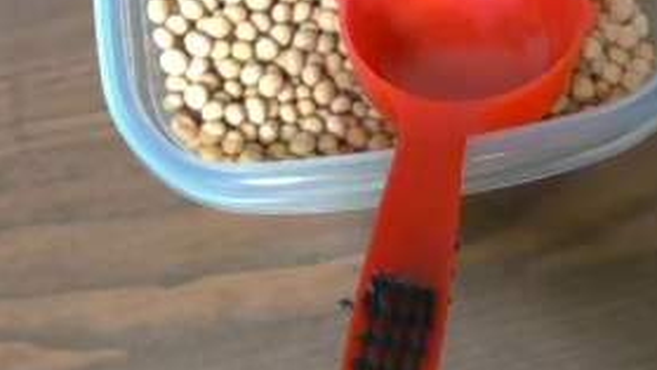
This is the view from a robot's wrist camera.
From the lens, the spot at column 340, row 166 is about 192 mm away.
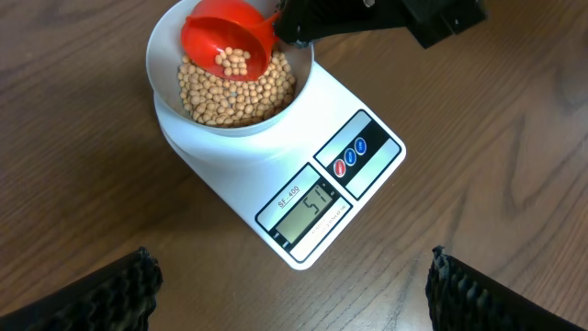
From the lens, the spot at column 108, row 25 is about 309 mm away.
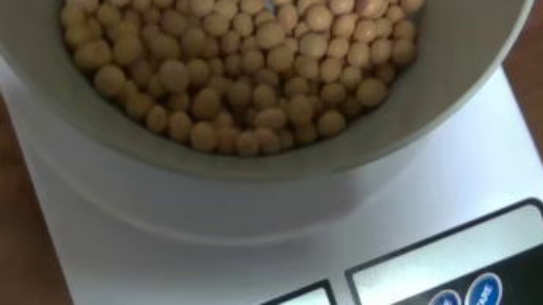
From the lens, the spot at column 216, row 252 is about 151 mm away.
